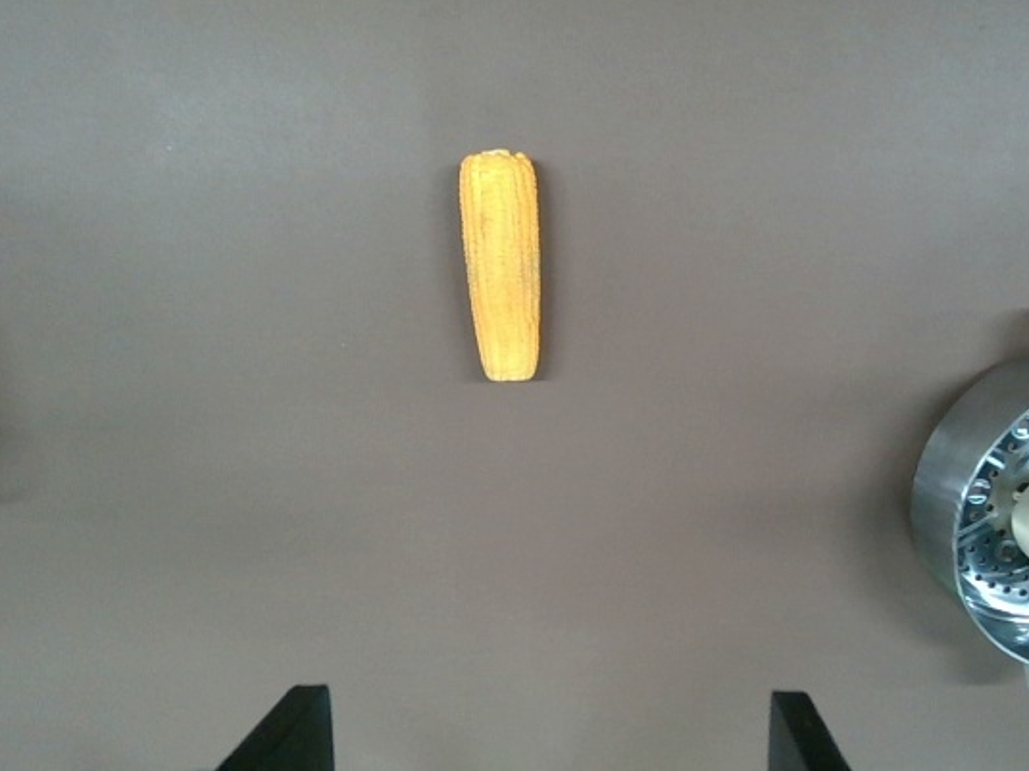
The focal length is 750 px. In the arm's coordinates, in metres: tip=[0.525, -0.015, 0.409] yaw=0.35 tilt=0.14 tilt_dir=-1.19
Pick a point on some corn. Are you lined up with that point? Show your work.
Corn: at (497, 179)
Going straight down, the gripper lands at: (584, 380)
Offset right in the picture ≈ -0.053 m
Offset up in the picture ≈ 0.141 m
Picture right, in the arm's axes = (cos(yaw), sin(yaw)) = (cos(0.35), sin(0.35)) = (0.939, 0.343)
Picture up, in the arm's axes = (-sin(yaw), cos(yaw)) = (-0.343, 0.939)
Move = offset right × picture right + offset up × picture up = -0.053 × (0.939, 0.343) + 0.141 × (-0.343, 0.939) = (-0.098, 0.114) m
Target = tip + move = (0.525, -0.015) + (-0.098, 0.114) = (0.427, 0.099) m
Distance to move = √((-0.098)² + 0.114²) = 0.150 m
Lined up (within 0.02 m)? 0.150 ≥ 0.02, so no
